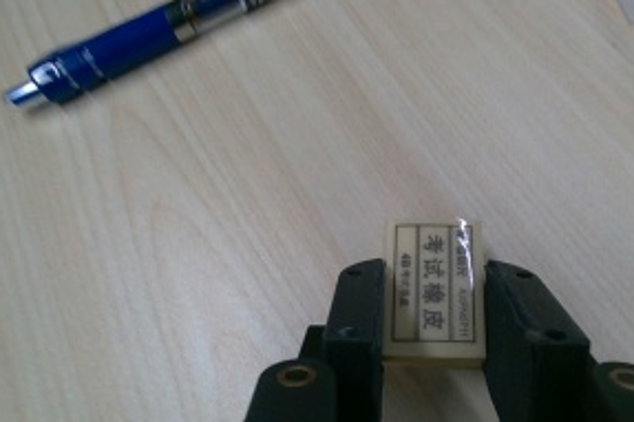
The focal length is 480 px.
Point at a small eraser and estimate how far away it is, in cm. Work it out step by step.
Position in the image: (434, 330)
Edges: (434, 222), (434, 363)
Size in pixels = 363 - 222 = 141 px
Real size ≈ 2.7 cm
Distance from the camera = focal length * real size / size in pixels = 480 * 2.7 / 141 = 9.2 cm
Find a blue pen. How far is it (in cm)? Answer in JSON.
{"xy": [91, 60], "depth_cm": 14.5}
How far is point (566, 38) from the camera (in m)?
0.149
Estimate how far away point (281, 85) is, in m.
0.148
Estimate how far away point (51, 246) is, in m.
0.132
